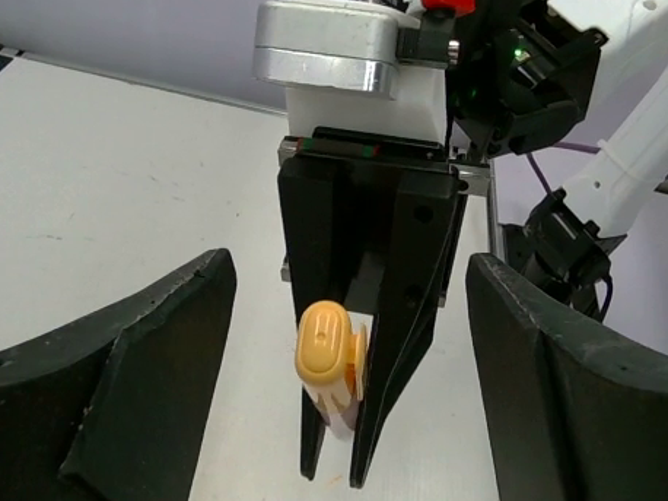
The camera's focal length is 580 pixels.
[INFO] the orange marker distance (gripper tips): 2.3 centimeters.
